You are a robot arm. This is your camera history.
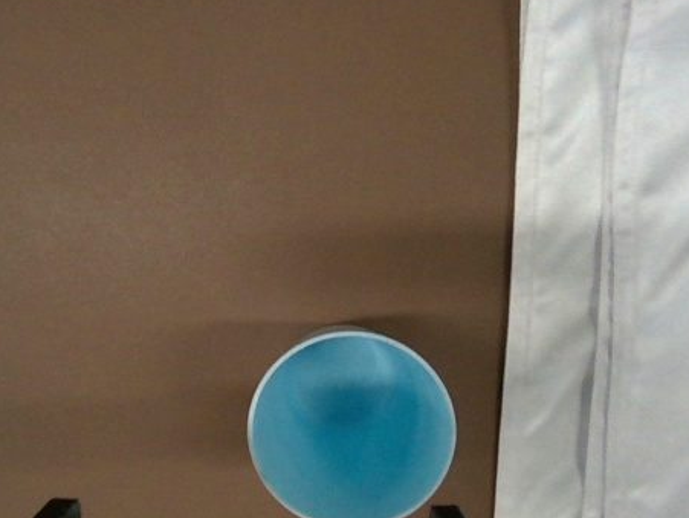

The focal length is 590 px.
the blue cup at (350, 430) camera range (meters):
0.295
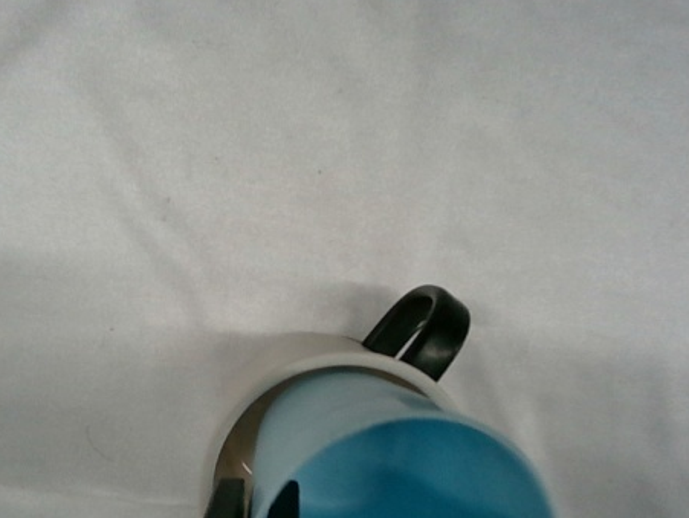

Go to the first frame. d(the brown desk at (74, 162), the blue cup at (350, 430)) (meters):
0.191
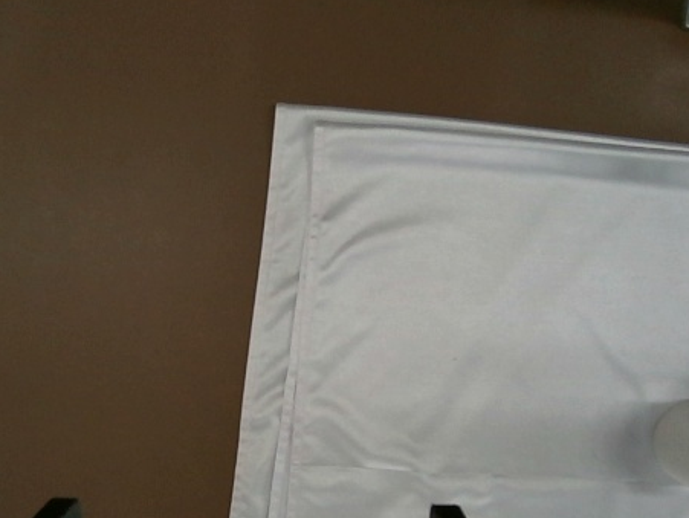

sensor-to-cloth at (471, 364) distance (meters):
0.618
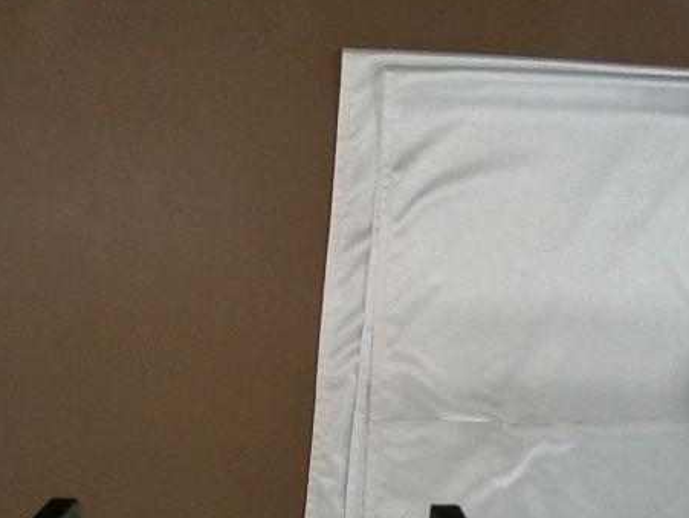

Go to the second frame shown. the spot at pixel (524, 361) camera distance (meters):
0.289
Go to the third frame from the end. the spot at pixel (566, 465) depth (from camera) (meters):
0.292
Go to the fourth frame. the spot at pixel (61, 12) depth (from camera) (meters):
0.582
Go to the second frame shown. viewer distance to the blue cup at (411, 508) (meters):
0.194
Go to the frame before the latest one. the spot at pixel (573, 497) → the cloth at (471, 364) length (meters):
0.177
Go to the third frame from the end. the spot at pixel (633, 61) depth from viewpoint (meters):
0.296
